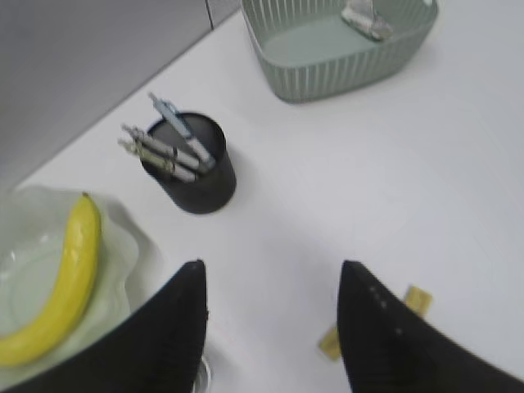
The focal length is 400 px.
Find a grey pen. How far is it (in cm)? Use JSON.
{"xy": [178, 172], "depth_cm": 37.2}
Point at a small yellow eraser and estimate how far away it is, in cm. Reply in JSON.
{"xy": [417, 299], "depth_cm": 39.5}
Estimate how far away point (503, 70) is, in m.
0.504
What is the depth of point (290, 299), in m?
0.413
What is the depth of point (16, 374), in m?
0.399
